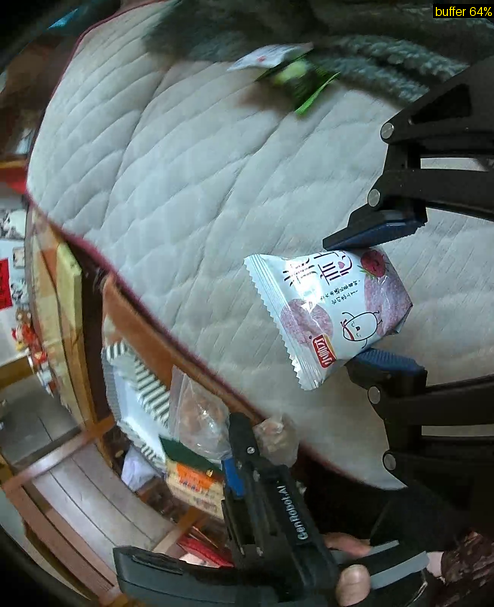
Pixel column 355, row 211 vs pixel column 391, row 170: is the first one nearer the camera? no
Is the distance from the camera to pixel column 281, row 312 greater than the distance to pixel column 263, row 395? no
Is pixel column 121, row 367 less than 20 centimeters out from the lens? no
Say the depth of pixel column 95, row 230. 31.2 centimeters
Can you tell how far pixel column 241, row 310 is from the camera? 22.3 centimeters
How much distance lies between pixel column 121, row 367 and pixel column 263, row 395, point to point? 19.0 centimeters
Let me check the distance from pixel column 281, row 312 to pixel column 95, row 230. 39.8 centimeters
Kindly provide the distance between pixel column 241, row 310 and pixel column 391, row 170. 18.2 centimeters
